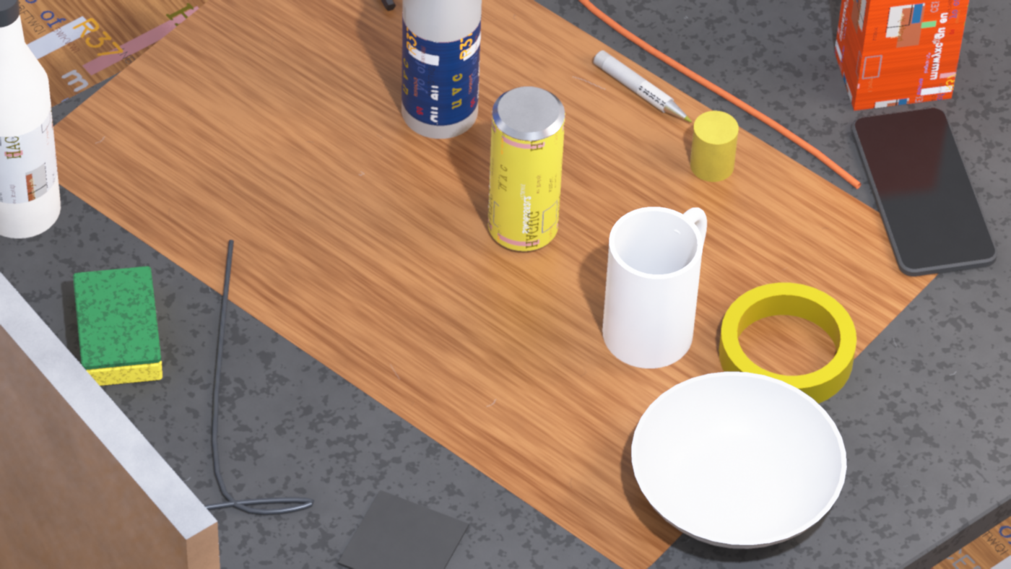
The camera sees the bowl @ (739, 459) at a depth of 2.7 m.
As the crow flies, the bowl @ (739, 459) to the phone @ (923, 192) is 0.3 m.
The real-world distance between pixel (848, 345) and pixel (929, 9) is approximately 0.3 m.
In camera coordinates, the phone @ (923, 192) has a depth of 2.8 m.
